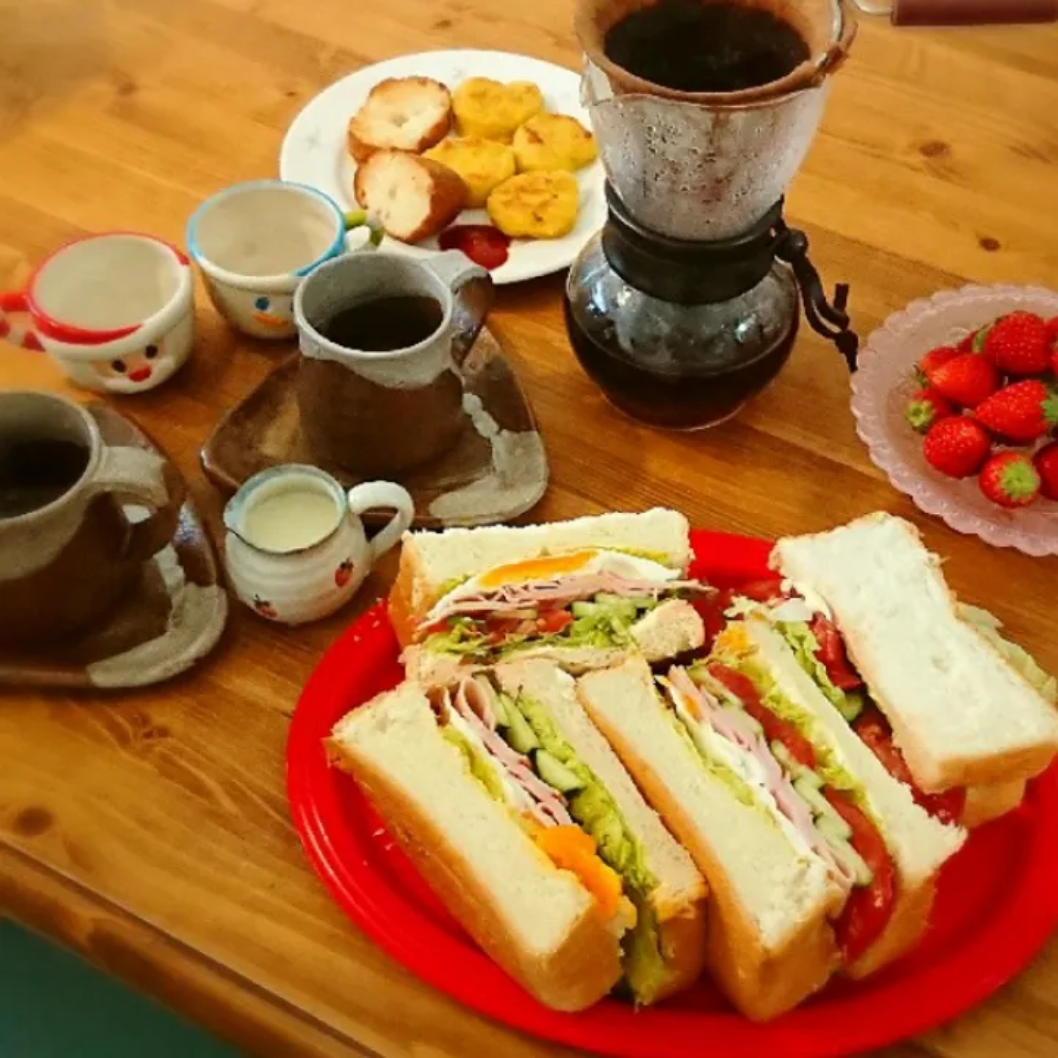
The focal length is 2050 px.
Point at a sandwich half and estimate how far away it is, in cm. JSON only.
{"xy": [776, 816], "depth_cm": 62.7}
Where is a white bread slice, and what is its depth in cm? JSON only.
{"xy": [725, 850], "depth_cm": 62.0}
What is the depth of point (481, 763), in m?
0.644
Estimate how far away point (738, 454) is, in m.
0.764
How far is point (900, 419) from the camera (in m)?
0.767
